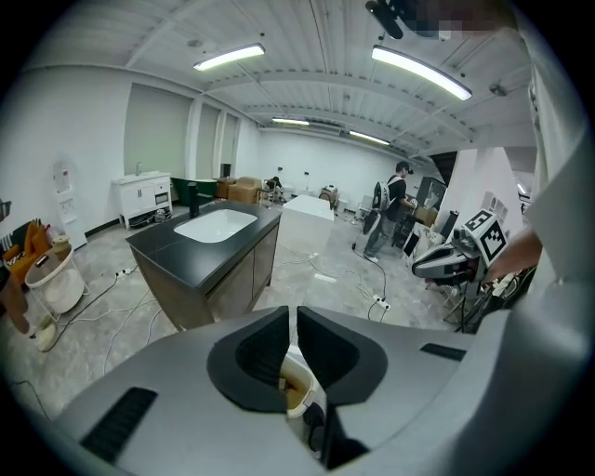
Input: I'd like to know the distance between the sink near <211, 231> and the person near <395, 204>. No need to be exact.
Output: about 238 cm
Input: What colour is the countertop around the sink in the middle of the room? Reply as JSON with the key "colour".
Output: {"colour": "black"}
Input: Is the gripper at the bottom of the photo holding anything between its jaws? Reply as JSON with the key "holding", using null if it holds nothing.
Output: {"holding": null}
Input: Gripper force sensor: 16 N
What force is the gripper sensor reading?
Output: 16 N
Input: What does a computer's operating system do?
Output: It manages the computer's hardware and lets other programs run on it.
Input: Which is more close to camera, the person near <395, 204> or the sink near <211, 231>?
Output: the sink
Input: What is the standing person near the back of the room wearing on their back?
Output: The standing person has a backpack on their back.
